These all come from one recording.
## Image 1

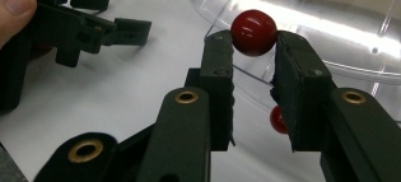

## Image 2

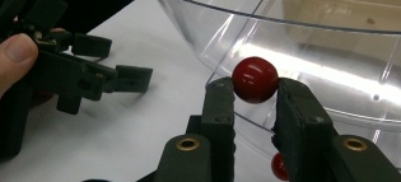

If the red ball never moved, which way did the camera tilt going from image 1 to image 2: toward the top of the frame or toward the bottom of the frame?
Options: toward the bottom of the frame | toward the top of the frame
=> toward the top of the frame
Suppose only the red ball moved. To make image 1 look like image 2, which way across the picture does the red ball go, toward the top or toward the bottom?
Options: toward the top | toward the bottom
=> toward the bottom
